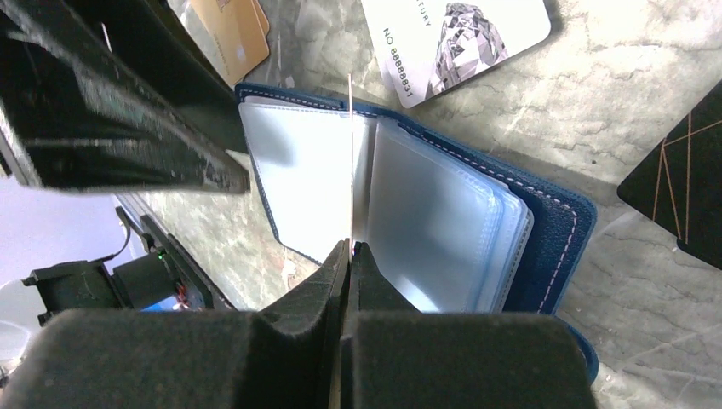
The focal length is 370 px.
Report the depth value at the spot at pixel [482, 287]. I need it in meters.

0.122 meters.

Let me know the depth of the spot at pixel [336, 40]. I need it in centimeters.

15.2 centimeters.

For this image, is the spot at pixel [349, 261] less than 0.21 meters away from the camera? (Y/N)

Y.

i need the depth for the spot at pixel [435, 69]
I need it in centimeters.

11.9 centimeters.

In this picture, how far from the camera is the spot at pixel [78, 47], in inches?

4.9 inches.

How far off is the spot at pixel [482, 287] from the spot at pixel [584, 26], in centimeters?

8.0 centimeters.

